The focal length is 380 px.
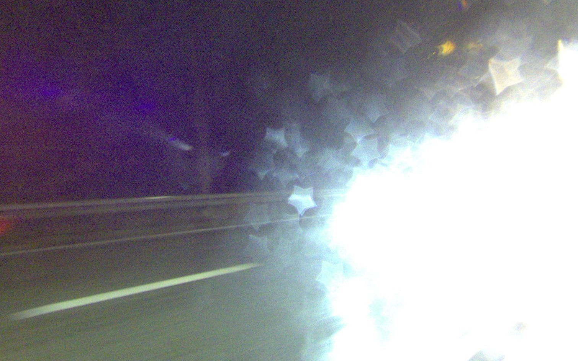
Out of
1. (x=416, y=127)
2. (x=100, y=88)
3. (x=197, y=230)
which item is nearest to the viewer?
(x=197, y=230)

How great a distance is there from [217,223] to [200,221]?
92 centimetres

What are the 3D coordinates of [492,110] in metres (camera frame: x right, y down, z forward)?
(14.91, -5.01, 29.26)

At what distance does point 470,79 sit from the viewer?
103 feet

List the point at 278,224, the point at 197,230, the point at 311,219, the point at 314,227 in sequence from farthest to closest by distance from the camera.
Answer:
the point at 311,219 > the point at 278,224 > the point at 314,227 > the point at 197,230

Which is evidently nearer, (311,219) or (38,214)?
(38,214)

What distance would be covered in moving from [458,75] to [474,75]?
53.1 inches

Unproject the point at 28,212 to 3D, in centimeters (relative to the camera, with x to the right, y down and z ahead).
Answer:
(-502, 60, 699)

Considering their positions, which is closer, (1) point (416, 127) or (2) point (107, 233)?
(2) point (107, 233)

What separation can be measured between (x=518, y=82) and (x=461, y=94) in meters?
4.94

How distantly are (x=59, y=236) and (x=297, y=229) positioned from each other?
537 centimetres

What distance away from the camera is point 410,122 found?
6085cm

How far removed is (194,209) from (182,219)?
98 centimetres

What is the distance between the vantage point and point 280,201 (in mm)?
13826

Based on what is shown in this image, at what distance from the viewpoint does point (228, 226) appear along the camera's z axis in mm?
9730

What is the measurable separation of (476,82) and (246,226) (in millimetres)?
27700

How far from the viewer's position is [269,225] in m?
10.2

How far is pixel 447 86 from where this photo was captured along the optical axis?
106ft

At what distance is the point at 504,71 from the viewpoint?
31530 millimetres

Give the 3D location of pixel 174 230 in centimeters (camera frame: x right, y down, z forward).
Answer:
(-269, 114, 880)

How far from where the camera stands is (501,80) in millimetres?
31748

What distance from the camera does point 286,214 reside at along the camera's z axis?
12004mm

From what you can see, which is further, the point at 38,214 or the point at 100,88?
the point at 100,88
